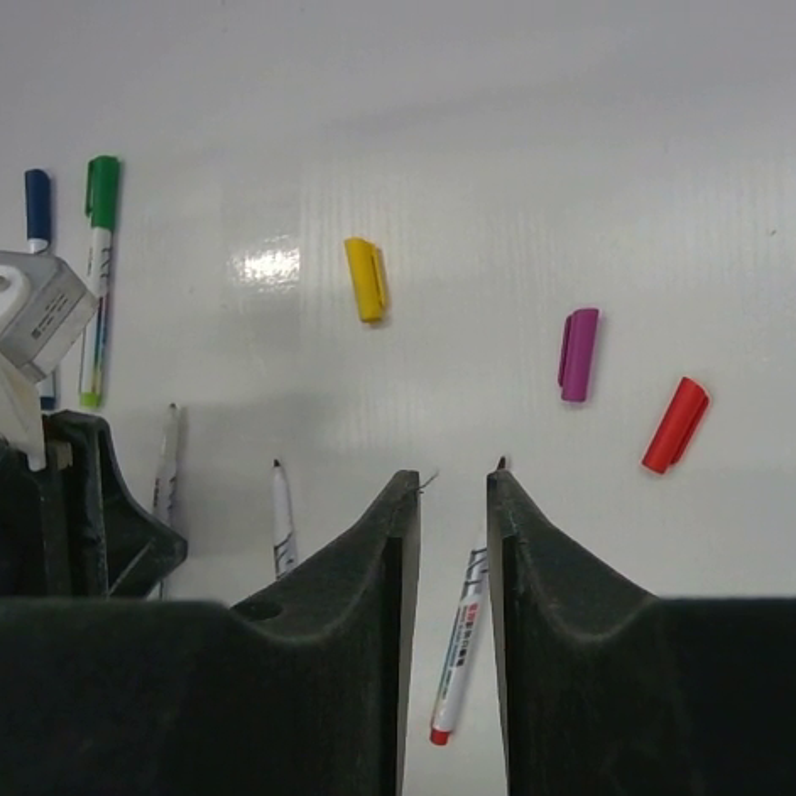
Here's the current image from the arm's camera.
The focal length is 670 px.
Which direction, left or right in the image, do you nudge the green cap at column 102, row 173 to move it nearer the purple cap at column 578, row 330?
Right

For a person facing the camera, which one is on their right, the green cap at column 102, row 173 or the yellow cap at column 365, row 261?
The green cap

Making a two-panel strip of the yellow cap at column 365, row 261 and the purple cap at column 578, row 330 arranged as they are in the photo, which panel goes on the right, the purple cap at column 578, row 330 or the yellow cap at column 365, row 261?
The purple cap

